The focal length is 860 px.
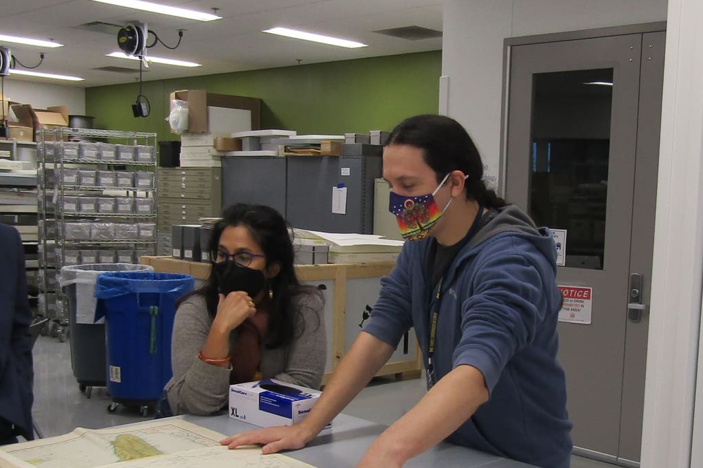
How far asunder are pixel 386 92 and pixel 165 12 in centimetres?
267

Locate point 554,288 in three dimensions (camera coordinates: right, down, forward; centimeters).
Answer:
(42, 11, 174)

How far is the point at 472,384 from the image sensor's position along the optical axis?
1.44m

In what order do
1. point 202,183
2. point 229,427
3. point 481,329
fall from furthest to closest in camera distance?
1. point 202,183
2. point 229,427
3. point 481,329

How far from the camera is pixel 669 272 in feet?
9.11

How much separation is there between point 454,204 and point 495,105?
11.5 ft

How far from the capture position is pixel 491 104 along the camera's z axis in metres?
5.23

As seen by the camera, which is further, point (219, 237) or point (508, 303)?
point (219, 237)

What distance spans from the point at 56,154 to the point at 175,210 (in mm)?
2084

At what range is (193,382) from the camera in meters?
2.16

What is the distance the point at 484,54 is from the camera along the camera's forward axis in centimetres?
529

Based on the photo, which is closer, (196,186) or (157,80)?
(196,186)

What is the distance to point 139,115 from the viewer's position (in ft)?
28.1

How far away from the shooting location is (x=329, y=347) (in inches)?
236

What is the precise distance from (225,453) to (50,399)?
172 inches

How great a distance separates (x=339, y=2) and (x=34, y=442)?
600 cm

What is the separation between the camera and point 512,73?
495 centimetres

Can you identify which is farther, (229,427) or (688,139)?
(688,139)

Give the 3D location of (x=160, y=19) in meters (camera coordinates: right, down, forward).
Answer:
(-1.76, -1.99, 8.52)

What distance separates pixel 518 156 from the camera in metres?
4.76

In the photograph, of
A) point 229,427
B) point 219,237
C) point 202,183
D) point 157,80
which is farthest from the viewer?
point 157,80

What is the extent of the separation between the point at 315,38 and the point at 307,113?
6.01 ft

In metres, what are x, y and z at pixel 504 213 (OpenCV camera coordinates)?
(0.33, -0.04, 1.84)
